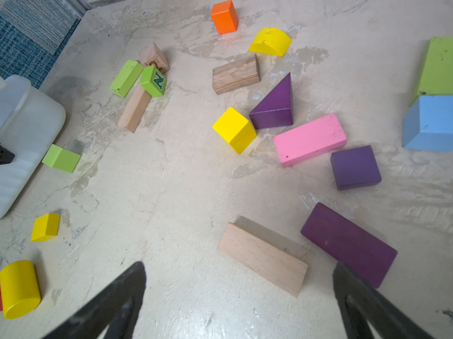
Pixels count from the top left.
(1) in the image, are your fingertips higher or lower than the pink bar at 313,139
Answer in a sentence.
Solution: In the image, the fingertips appear lower than the pink bar at 313,139.
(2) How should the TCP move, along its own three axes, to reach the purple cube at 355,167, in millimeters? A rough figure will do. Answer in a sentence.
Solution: Move the gripper 96mm to the right, 17mm up and 82mm forward.
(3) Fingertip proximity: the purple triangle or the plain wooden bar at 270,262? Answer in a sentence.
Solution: It's the plain wooden bar that's closer.
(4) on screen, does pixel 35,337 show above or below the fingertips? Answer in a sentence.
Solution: Pixel 35,337 appears below the fingertips in the photo.
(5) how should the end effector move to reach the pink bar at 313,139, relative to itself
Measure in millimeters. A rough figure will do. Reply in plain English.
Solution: 68mm to the right, 30mm up and 110mm forward in the gripper frame.
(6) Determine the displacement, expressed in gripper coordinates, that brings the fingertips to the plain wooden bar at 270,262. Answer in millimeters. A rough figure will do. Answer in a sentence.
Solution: The hand-frame displacement from the fingertips to the plain wooden bar at 270,262 is 24mm to the right, 49mm down and 48mm forward.
